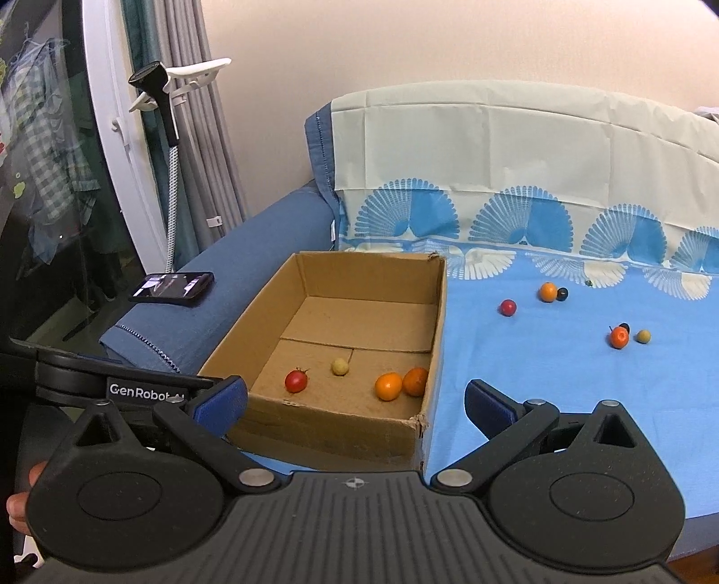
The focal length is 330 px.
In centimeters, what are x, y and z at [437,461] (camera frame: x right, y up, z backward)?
(10.4, -20.4, -38.5)

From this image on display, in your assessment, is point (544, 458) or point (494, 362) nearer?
point (544, 458)

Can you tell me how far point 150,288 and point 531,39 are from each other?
3.550 ft

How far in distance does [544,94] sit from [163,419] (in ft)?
2.934

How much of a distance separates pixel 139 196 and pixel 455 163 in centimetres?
108.7

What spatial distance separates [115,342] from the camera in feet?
1.329

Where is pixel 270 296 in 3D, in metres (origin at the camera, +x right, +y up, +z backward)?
(-0.145, 0.009, -0.556)

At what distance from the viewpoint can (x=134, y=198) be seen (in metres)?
1.010

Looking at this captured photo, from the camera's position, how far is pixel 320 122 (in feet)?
2.661

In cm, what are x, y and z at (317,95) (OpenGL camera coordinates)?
(-12.2, 65.6, -92.1)

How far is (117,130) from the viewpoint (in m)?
0.865

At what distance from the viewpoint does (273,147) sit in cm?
108.0

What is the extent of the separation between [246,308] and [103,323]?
1983mm

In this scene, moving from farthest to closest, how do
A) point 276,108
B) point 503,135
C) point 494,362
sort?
point 276,108 → point 503,135 → point 494,362

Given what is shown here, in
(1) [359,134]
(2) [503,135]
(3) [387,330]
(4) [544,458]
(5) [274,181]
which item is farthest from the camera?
(5) [274,181]

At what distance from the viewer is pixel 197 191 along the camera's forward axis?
3.034 feet

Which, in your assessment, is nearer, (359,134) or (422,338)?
(422,338)

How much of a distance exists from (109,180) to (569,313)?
1.443m

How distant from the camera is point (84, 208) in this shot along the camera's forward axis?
49.41 inches

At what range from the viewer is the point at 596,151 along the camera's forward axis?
23.65 inches

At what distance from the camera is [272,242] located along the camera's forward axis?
672mm

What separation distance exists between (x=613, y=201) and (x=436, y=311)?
56.3cm

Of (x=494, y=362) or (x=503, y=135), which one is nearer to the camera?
(x=494, y=362)
